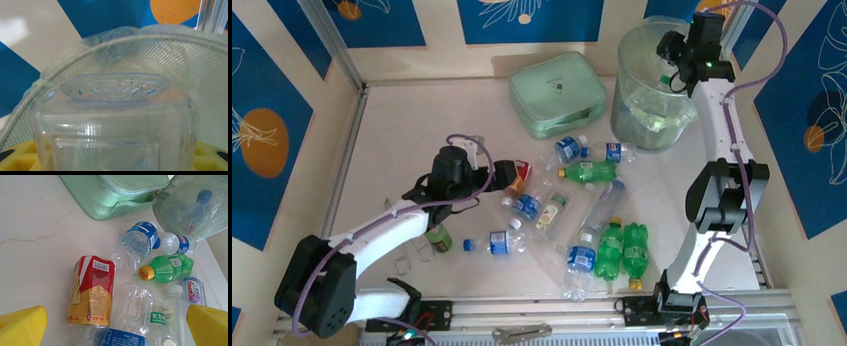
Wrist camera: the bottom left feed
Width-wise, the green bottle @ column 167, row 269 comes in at 0.056 m.
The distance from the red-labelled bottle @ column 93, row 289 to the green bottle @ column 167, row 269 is 0.171 m.
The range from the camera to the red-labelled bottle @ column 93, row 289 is 0.176 m.
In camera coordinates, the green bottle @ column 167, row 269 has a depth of 0.282 m.
